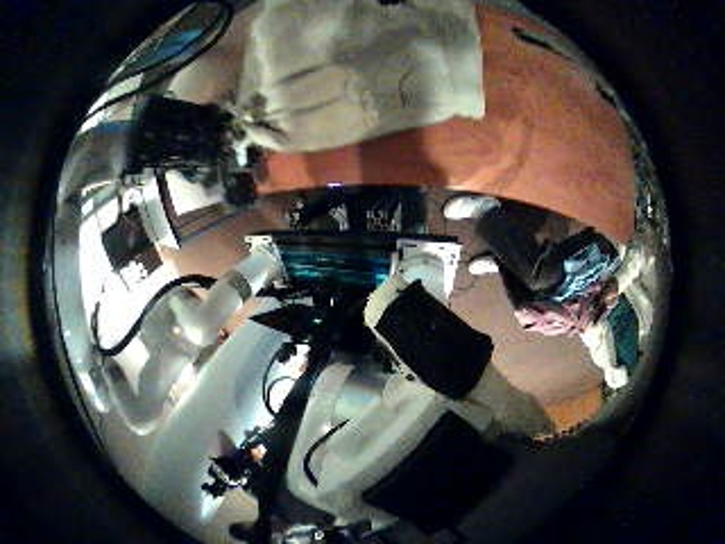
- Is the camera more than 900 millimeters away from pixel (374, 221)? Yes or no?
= no
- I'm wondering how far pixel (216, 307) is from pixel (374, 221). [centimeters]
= 42.2
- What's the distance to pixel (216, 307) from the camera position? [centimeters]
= 31.8
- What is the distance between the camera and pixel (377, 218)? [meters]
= 0.382
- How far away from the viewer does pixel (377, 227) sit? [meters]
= 0.397
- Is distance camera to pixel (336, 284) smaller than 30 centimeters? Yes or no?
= no
